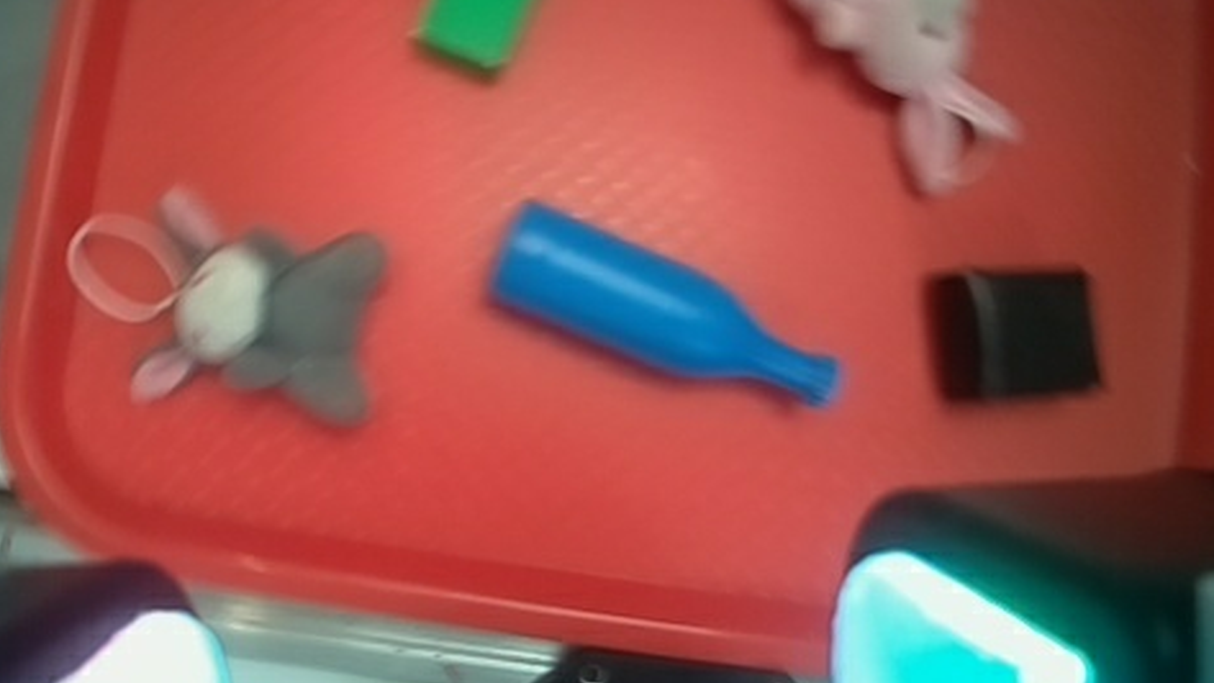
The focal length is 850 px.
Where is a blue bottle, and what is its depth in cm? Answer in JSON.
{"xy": [568, 273], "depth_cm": 24.0}
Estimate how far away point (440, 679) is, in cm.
25.4
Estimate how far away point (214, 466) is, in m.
0.256
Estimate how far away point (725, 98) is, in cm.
27.3
